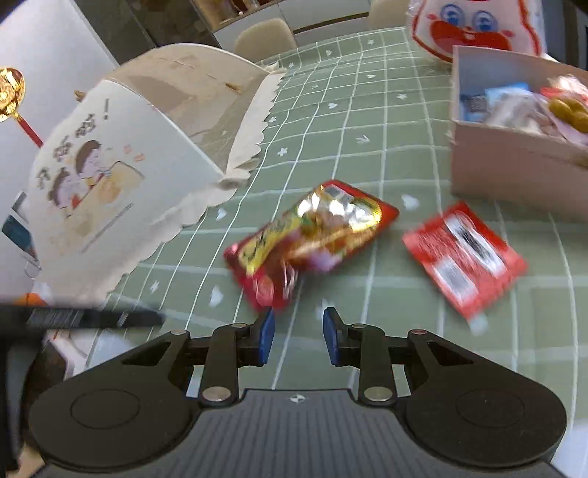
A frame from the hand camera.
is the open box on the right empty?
No, there are items inside it.

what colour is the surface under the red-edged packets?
The surface is green.

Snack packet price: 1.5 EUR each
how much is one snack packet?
One snack packet costs 1.5 EUR.

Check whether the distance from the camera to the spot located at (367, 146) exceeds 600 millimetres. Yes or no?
no

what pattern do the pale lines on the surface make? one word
Grid

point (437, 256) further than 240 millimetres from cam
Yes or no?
no

